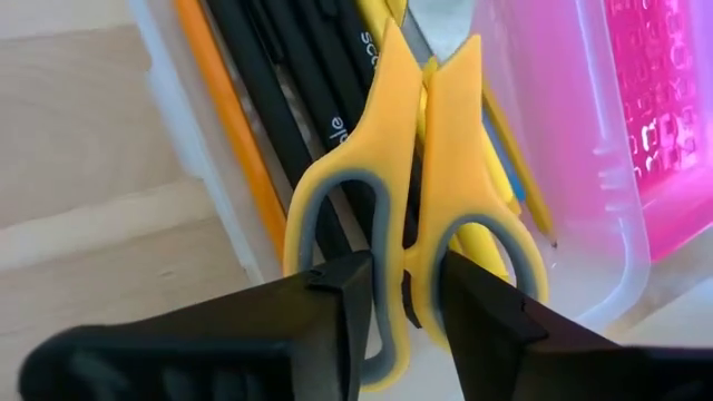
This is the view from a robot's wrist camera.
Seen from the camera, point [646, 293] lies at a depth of 0.204 meters.
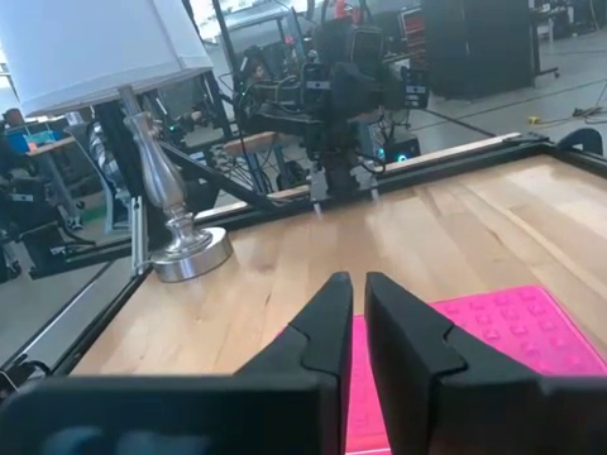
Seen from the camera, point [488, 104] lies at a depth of 4.429 meters.
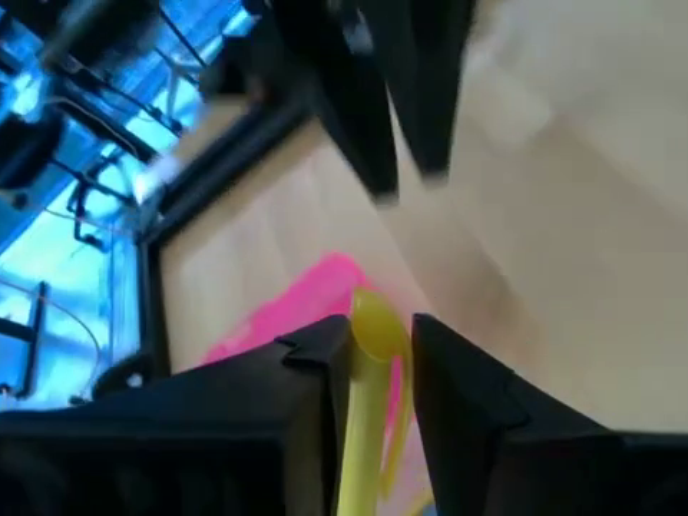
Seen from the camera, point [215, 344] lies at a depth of 0.403 meters.
